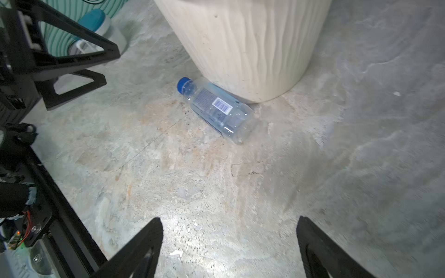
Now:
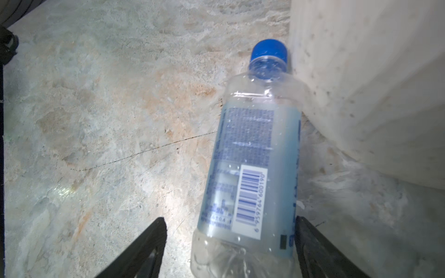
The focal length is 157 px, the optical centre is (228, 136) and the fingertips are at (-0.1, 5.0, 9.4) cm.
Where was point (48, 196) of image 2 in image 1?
[102, 191]
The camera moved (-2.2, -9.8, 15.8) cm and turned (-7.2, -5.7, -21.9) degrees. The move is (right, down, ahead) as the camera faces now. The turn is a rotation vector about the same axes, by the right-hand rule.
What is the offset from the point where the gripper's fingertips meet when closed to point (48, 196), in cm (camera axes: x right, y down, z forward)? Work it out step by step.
In image 1: (102, 191)
Lens distortion: small
Without the rotation = (102, 191) rotated by (7.2, 5.7, 21.9) degrees = (121, 124)
Shift in x = 121 − 48 = 73 px
Pixels from centre = 121 − 228 = -107 px
Depth = (focal length × move right − pixels from centre × move ahead) ÷ shift = (157 × (-2.2) − (-107) × 15.8) ÷ 73 = (-345.4 − (-1690.6)) ÷ 73 = 1345.2 ÷ 73 = 18.4 cm
Right of the camera ≈ -21.2 cm
Down from the camera ≈ 6.6 cm
Offset = (right, down, depth) − fingertips = (-21.2, 6.6, 18.4) − (-0.1, 5.0, 9.4) = (-21.1, 1.6, 9.0) cm
Between the fingers? no
